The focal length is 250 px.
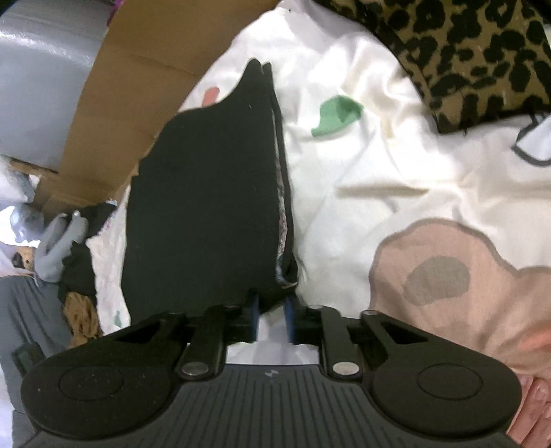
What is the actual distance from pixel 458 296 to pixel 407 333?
44 millimetres

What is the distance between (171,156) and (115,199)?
0.609 meters

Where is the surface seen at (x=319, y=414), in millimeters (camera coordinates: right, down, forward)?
(10, 37, 42)

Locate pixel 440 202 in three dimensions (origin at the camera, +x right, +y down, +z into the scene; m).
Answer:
(0.083, -0.015, 0.106)

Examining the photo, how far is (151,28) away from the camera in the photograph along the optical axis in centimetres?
26.9

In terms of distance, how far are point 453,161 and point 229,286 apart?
160 millimetres

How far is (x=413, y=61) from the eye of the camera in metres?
0.119

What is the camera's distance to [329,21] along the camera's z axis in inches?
7.03

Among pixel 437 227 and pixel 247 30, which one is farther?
pixel 247 30

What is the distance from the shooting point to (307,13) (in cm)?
20.8

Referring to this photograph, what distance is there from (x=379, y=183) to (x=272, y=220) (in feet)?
0.248

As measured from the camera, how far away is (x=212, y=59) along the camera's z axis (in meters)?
0.372

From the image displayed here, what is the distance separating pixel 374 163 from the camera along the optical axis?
12.4 cm

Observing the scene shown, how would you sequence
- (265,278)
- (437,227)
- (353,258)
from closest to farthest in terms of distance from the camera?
(437,227) < (353,258) < (265,278)

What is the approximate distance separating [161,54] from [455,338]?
1.657ft

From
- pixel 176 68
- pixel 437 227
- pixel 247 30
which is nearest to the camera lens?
pixel 437 227

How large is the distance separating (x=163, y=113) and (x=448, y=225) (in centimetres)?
55.5

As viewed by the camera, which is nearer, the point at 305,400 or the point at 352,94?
the point at 305,400

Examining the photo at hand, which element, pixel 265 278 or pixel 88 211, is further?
pixel 88 211

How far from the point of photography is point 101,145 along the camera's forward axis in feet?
1.713

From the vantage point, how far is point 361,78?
0.481 ft

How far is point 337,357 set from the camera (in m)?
0.061

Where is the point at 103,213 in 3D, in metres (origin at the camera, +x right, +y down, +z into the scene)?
(-0.518, -0.062, 0.669)
